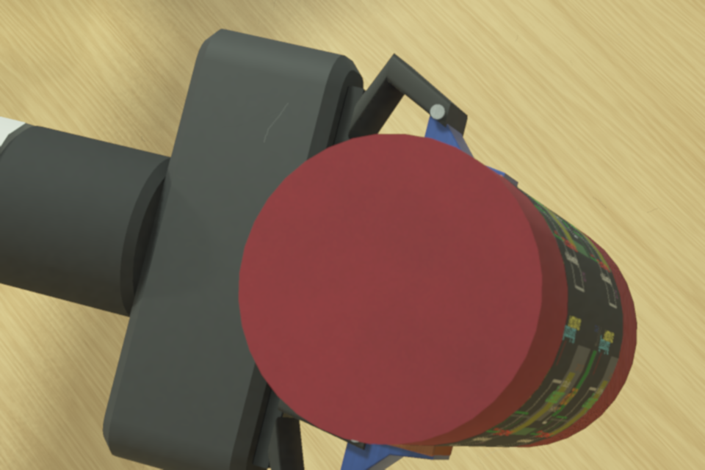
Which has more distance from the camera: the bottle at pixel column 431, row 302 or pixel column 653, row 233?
pixel column 653, row 233
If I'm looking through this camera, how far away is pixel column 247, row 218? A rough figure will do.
670 millimetres
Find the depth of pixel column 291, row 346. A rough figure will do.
524 millimetres
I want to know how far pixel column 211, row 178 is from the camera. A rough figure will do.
674 millimetres
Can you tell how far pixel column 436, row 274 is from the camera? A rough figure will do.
516 millimetres
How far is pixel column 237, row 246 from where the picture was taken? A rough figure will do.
670 millimetres
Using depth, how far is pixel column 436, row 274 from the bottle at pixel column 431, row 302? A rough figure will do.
7 millimetres
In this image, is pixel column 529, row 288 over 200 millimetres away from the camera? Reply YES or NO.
YES
